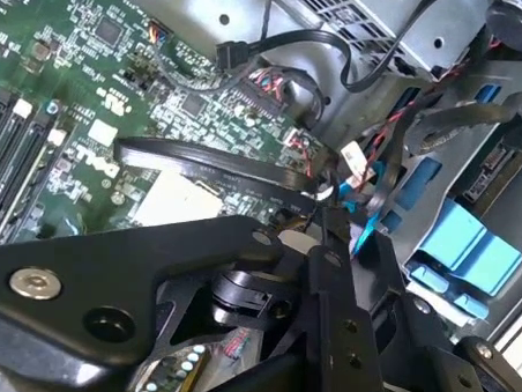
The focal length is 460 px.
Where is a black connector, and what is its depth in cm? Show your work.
Pixel: (232, 54)
Edges: (216, 56), (250, 56)
Size in the image = 250 - 216 = 34 px
True size ≈ 2.0 cm
Depth = focal length · true size / size in the image = 460 · 2.0 / 34 = 27.1 cm
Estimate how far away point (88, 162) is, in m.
0.282
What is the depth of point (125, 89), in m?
0.271
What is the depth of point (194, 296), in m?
0.102
